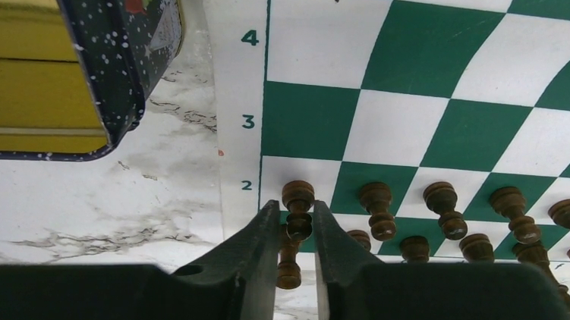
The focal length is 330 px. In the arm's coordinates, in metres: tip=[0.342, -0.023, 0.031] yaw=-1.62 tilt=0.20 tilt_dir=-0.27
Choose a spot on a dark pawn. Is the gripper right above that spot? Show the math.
Dark pawn: at (298, 211)
Where the gripper would land: (296, 206)
Offset right in the image ≈ 0.000 m
Offset up in the image ≈ -0.003 m
Image right, in the arm's axes = (cos(yaw), sin(yaw)) = (cos(-1.62), sin(-1.62)) = (-0.049, -0.999)
Image up, in the arm's axes = (-sin(yaw), cos(yaw)) = (0.999, -0.049)
Move = offset right · image right + offset up · image up = 0.000 · (-0.049, -0.999) + (-0.003) · (0.999, -0.049) = (-0.003, 0.000) m
Target = tip + move = (0.342, -0.023) + (-0.003, 0.000) = (0.339, -0.023) m
Length of the move = √((-0.003)² + 0.000²) = 0.003 m
Lined up (within 0.02 m)? 0.003 < 0.02, so yes
